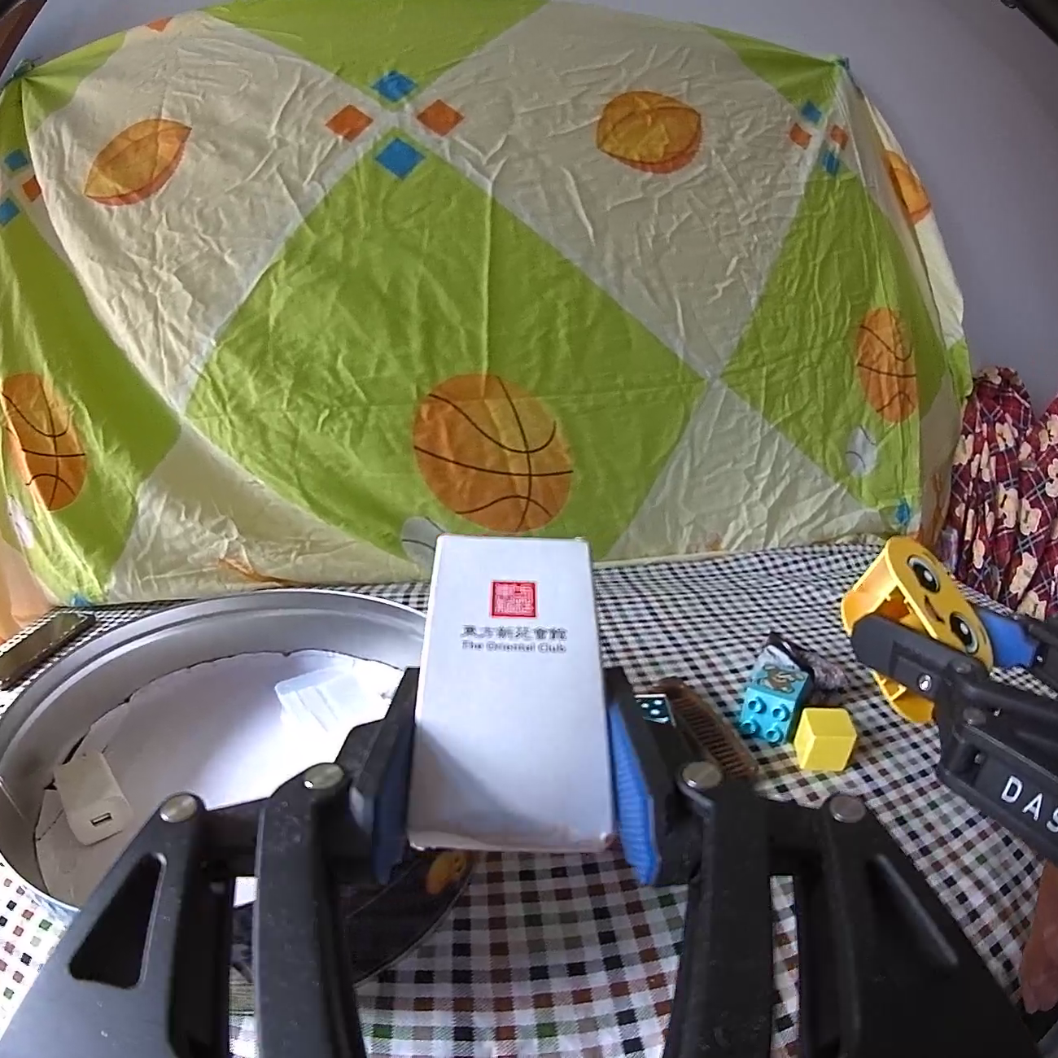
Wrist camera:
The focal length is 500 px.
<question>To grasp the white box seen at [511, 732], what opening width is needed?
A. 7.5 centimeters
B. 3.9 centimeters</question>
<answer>B. 3.9 centimeters</answer>
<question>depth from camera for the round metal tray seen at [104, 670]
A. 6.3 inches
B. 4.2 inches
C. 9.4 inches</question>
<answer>C. 9.4 inches</answer>
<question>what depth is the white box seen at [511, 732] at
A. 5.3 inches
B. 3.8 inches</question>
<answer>B. 3.8 inches</answer>
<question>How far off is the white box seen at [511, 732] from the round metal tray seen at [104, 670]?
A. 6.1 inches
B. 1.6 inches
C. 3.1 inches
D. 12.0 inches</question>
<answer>D. 12.0 inches</answer>
